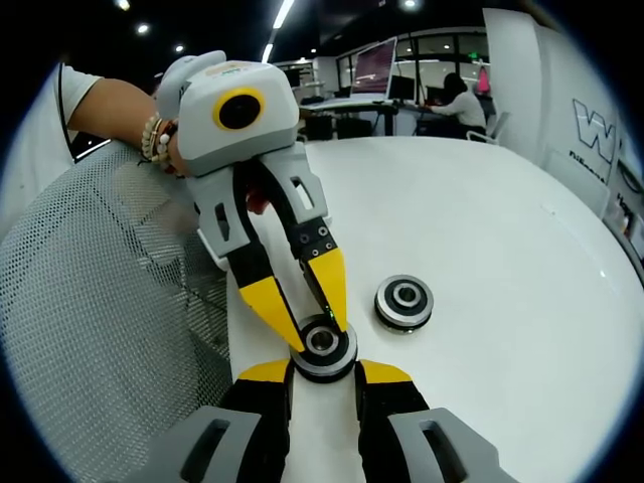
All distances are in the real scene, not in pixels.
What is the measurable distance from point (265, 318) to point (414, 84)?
3076 millimetres

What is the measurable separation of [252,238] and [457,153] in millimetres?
595

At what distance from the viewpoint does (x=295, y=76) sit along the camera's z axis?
2.558m

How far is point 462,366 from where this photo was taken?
0.109 meters

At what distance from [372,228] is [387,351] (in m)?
0.133

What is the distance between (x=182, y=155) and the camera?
0.293 ft

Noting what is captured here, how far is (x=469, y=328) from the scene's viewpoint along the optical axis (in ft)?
0.424

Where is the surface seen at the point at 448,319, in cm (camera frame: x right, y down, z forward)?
(9.4, 4.8, 13.8)

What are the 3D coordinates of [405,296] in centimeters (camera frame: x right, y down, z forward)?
(5.5, 2.8, 13.8)

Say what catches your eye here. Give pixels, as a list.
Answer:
- dark rubber ring [351, 346]

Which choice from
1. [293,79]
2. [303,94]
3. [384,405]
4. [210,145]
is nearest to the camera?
[384,405]

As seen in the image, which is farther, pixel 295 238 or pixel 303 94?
pixel 303 94

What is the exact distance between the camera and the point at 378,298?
13.9cm

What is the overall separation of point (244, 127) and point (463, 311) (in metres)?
0.198

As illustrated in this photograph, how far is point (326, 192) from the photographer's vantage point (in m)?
0.290

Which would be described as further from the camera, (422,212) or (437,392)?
(422,212)

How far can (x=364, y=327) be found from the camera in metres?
0.143

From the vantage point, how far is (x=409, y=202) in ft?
0.850
